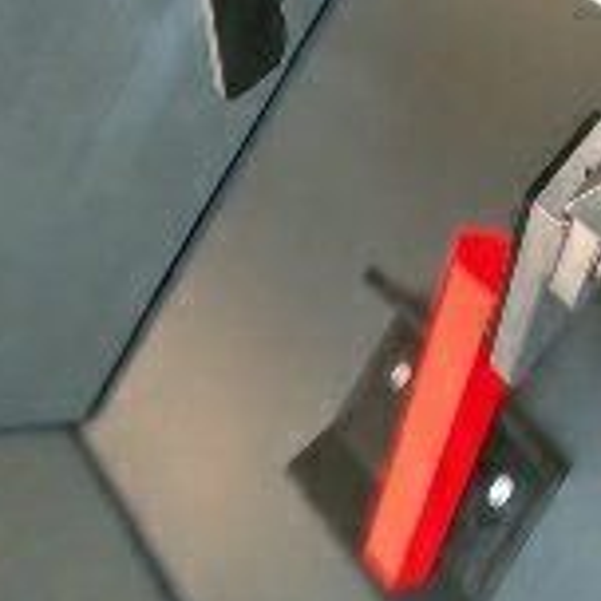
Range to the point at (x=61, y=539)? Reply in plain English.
Looks like 440 mm.
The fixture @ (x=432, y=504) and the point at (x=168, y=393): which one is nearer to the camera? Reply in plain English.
Closer: the fixture @ (x=432, y=504)
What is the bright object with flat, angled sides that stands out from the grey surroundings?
A red faceted bar or peg
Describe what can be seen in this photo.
A bright red bar with flat, faceted sides is in front of a dark angled plate that has two shiny spots on it. A grey metallic gripper part touches the red bar from the right, and a dark fingertip-like piece pokes in at the top. Behind them are smooth grey and brownish panels with dark seams between them.
